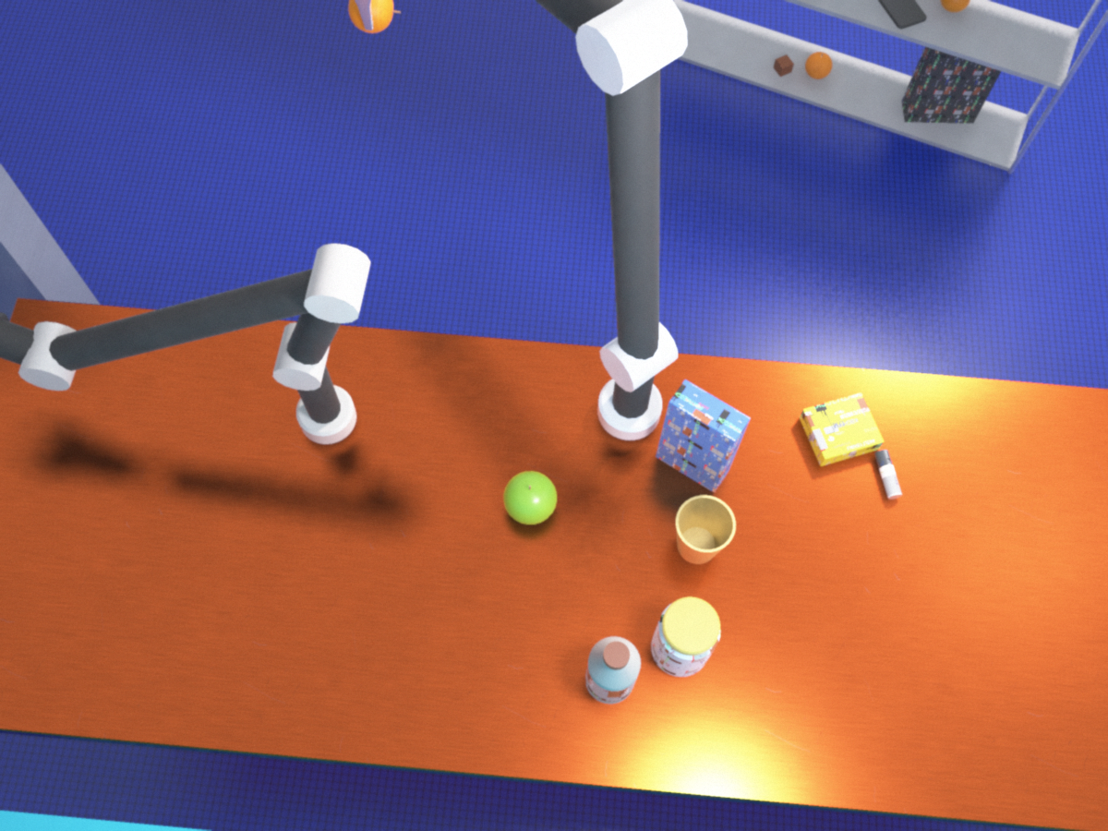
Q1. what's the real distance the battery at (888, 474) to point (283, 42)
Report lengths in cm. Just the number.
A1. 186

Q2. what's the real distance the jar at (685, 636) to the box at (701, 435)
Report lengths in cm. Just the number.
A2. 25

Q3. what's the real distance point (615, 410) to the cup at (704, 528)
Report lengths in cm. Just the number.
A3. 20

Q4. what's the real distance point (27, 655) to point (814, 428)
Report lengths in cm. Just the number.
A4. 105

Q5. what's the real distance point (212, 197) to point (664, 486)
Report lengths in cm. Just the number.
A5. 144

